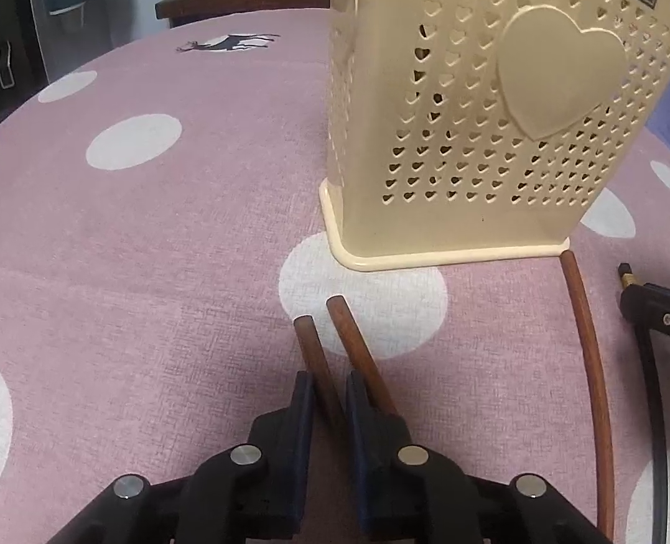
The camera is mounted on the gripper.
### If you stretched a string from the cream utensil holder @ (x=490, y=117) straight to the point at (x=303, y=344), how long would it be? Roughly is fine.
~10 cm

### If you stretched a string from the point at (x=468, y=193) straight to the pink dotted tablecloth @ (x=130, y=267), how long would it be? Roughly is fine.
~15 cm

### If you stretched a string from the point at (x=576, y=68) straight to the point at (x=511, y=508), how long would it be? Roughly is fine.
~13 cm

